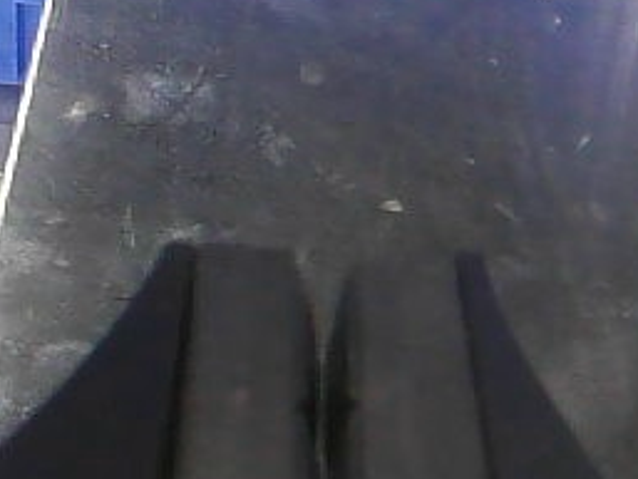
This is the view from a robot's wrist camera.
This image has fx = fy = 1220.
[request] Work out how far point (554, 45) is from the camera's viewpoint.
[reply] About 0.345 m.
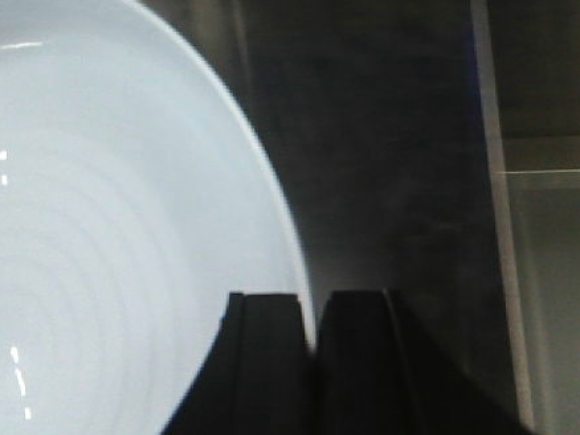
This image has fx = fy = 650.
[request] Work out how far point (39, 397) is from the camera's viewpoint.
[reply] About 0.170 m.
